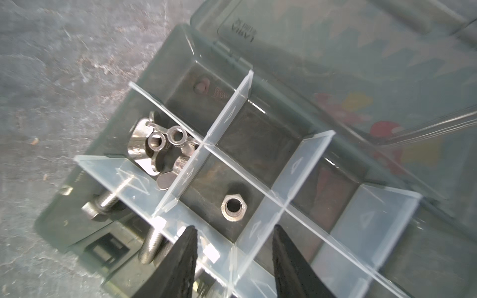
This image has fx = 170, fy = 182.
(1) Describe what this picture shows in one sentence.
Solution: A dark two-fingered gripper hovers over a clear plastic organizer box whose divided compartments hold small metal hardware, including a hex nut alone in one compartment.
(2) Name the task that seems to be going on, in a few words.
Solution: Picking or sorting small metal hardware
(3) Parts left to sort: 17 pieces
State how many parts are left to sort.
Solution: There are 17 pieces left to sort.
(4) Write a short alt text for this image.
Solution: Gripper fingers above a clear compartment box of metal nuts and other hardware on a grey surface.
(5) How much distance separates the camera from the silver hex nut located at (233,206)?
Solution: Approximately 17.1 centimeters
